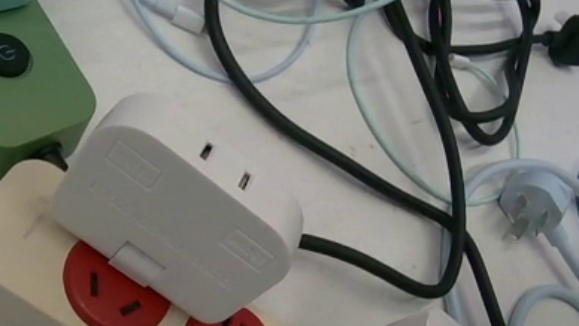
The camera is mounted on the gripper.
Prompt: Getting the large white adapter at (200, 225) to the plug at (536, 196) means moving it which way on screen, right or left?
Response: Right.

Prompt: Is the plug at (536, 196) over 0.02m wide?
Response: Yes.

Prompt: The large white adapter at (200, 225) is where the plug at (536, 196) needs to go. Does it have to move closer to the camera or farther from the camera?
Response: Closer.

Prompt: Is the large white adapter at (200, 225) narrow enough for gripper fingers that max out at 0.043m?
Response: No.

